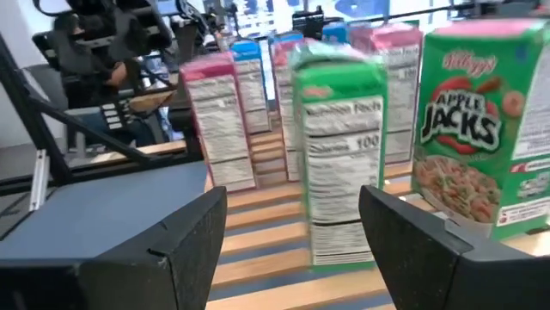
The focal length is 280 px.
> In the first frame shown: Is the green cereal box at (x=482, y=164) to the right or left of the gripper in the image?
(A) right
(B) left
A
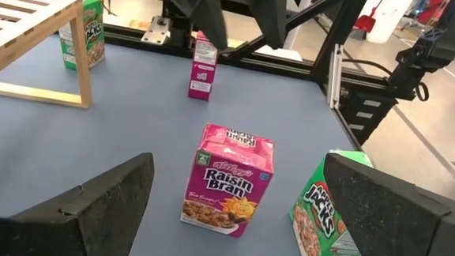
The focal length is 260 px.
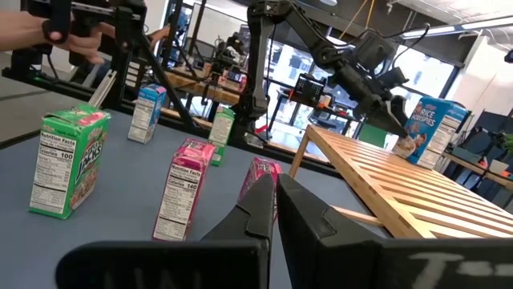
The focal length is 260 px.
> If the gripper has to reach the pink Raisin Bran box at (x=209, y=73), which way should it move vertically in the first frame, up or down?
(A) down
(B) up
B
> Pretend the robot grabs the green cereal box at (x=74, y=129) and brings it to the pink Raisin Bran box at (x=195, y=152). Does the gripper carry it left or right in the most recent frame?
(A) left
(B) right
B
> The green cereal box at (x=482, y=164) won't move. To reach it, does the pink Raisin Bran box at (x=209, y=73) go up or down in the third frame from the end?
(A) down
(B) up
A
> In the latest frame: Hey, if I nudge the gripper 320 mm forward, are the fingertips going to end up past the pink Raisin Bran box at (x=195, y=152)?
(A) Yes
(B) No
A
